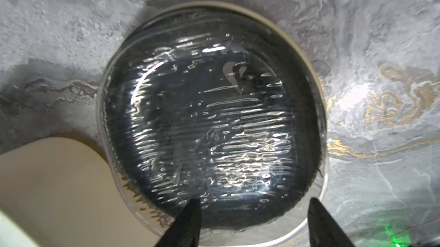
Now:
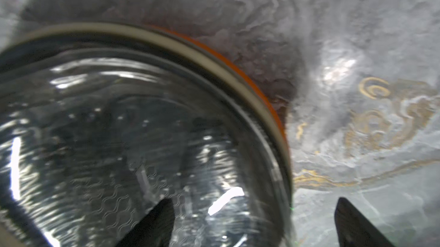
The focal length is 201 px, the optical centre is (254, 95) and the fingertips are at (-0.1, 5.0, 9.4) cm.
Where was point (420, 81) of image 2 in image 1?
[425, 69]
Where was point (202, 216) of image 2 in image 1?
[252, 157]
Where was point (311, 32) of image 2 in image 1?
[344, 26]
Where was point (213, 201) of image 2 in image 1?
[263, 146]
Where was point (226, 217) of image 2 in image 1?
[270, 160]
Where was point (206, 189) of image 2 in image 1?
[260, 132]
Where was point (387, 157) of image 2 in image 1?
[399, 133]
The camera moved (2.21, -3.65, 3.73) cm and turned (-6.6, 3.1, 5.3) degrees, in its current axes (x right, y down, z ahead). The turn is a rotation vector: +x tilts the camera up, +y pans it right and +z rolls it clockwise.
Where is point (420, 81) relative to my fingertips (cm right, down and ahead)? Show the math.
Same point in image 1: (425, 69)
Lens distortion: small
With the camera's turn undone = (425, 69) rotated by (6.6, -3.1, -5.3) degrees = (407, 32)
Parallax in y = 32 - 81 = -49 px
Pixels from centre = 32 - 95 = -63 px
Depth = (focal length · move down - pixels from centre · move ahead) / parallax = (201 · (-3.65) - (-63) · 3.73) / (-49) = (-733.65 - (-234.99)) / (-49) = -498.66 / (-49) = 10.2 cm
Right of the camera = (x - centre x) · depth / focal length = (420 - 254) · 10.2 / 201 = 8.4 cm
Down from the camera = (y - centre y) · depth / focal length = (81 - 95) · 10.2 / 201 = -0.7 cm
Offset = (right, down, depth) - fingertips = (8.4, -0.7, 10.2) - (-0.1, 5.0, 9.4) = (8.5, -5.7, 0.8) cm
Between the fingers? no
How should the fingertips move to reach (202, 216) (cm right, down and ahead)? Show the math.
Same point in image 1: (252, 157)
Lens distortion: small
With the camera's turn undone = (252, 157) rotated by (6.6, -3.1, -5.3) degrees = (246, 133)
Parallax in y = 133 - 216 = -83 px
Pixels from centre = 133 - 95 = 38 px
Depth = (focal length · move down - pixels from centre · move ahead) / parallax = (201 · (-3.65) - 38 · 3.73) / (-83) = (-733.65 - 141.74) / (-83) = -875.39 / (-83) = 10.5 cm
Right of the camera ≈ -2.7 cm
Down from the camera ≈ 5.9 cm
Offset = (right, down, depth) - fingertips = (-2.7, 5.9, 10.5) - (-0.1, 5.0, 9.4) = (-2.6, 0.9, 1.1) cm
Between the fingers? maybe
